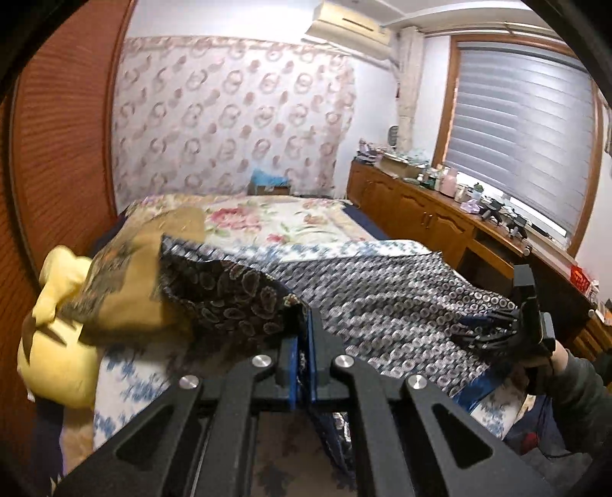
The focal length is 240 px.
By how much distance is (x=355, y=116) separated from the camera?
6.847 ft

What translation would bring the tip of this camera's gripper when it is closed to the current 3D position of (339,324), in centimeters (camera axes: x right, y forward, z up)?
(5.0, 17.3, -5.9)

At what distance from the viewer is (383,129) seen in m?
2.26

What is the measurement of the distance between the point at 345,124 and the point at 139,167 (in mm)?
1992

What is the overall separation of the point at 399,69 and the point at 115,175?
298.5 centimetres

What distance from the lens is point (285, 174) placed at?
216.9 centimetres

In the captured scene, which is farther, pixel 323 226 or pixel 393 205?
pixel 393 205

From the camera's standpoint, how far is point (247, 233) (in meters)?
1.07

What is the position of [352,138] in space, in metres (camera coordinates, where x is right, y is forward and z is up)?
(0.518, 2.218, 1.212)

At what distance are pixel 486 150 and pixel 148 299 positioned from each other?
2.20 metres

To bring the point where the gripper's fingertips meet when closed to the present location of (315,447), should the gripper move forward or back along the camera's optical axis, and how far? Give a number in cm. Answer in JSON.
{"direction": "forward", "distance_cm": 2.9}

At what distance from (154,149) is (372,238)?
187.8cm

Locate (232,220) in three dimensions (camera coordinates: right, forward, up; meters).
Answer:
(-0.369, 1.185, 0.179)

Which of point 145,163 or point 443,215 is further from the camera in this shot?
point 145,163

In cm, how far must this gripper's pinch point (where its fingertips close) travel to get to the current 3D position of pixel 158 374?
19.0

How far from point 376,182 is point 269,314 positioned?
2151 mm

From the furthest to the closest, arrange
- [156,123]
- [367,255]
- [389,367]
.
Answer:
1. [156,123]
2. [367,255]
3. [389,367]

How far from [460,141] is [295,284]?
6.968 ft

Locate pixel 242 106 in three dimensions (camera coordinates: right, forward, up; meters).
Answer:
(-0.524, 1.694, 1.280)

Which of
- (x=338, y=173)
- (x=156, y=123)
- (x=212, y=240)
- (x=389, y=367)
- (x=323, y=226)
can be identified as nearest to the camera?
(x=389, y=367)

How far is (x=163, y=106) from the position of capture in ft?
4.65

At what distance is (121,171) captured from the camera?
60.45 inches

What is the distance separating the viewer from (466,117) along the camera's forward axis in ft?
4.67

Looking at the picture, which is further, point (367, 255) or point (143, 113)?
point (143, 113)

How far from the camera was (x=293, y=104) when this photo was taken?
182.7cm

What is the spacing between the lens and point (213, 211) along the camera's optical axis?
4.090 feet

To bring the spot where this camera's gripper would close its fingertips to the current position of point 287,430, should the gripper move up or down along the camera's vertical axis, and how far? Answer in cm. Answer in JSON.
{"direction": "down", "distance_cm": 12.8}
